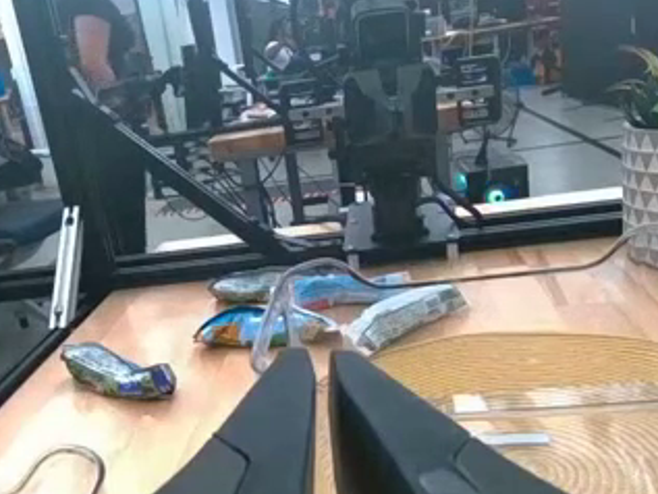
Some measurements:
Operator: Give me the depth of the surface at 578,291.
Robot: 611 mm.
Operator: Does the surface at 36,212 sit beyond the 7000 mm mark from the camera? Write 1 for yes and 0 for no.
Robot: 0
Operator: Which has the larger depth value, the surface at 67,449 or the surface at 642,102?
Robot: The surface at 642,102.
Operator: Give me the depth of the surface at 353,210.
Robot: 800 mm.
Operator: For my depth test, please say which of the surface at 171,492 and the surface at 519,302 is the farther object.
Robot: The surface at 519,302.
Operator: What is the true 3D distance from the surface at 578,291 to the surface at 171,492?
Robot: 599 mm.
